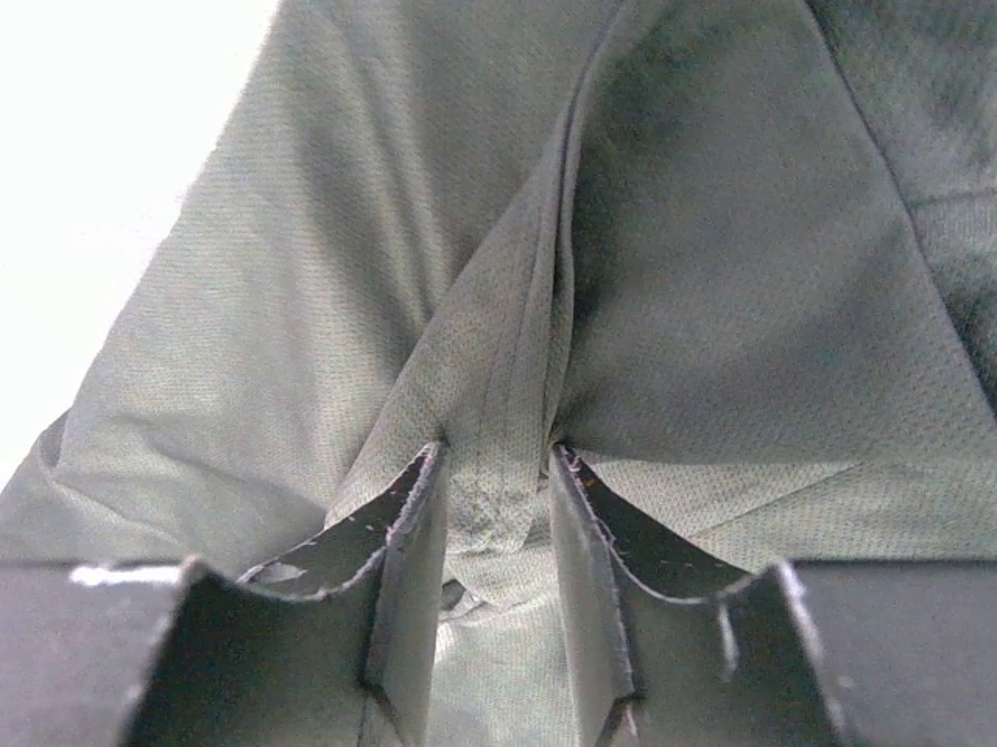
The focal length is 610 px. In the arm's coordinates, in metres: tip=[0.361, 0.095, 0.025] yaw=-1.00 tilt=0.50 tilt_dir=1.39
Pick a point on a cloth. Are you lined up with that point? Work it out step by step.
Cloth: pixel (670, 237)
Going straight down, the gripper lands at: (505, 447)
Gap right in the picture ≈ 0.032 m
Gap up in the picture ≈ 0.053 m
Picture right, in the arm's axes = (cos(yaw), sin(yaw)) = (cos(-1.00), sin(-1.00)) = (0.540, -0.841)
Picture up, in the arm's axes = (-sin(yaw), cos(yaw)) = (0.841, 0.540)
Move = gap right × picture right + gap up × picture up = 0.032 × (0.540, -0.841) + 0.053 × (0.841, 0.540) = (0.062, 0.002) m
Target = tip + move = (0.361, 0.095) + (0.062, 0.002) = (0.423, 0.097) m
Distance to move = √(0.062² + 0.002²) = 0.062 m
Lined up (within 0.02 m)? 0.062 ≥ 0.02, so no
